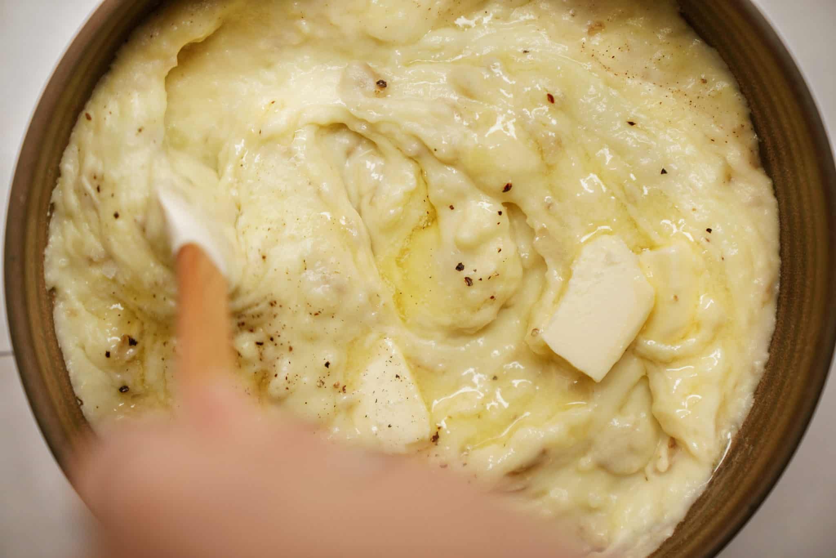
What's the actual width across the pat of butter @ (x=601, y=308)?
roughly 2.4 centimeters
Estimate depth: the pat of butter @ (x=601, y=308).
roughly 26.2 centimeters
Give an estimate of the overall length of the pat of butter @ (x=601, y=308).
roughly 3.8 centimeters
